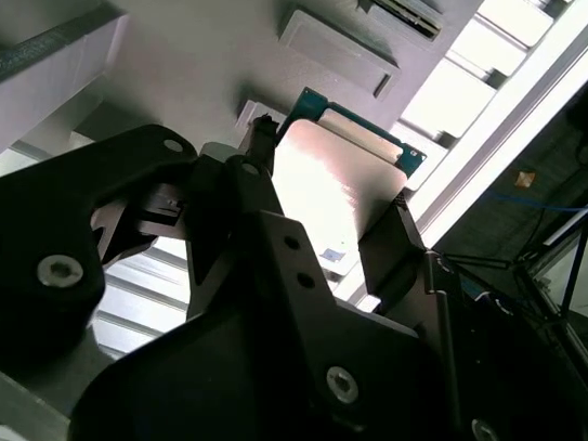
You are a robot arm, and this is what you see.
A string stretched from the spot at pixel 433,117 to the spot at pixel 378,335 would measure eighteen centimetres.
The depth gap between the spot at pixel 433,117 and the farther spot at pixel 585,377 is seventy-five centimetres.
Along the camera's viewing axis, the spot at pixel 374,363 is eight centimetres out.
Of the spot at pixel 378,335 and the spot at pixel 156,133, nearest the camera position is the spot at pixel 378,335.
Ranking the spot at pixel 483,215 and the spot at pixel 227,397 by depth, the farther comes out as the spot at pixel 483,215.
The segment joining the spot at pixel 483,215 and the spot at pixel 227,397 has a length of one hundred thirty-three centimetres.
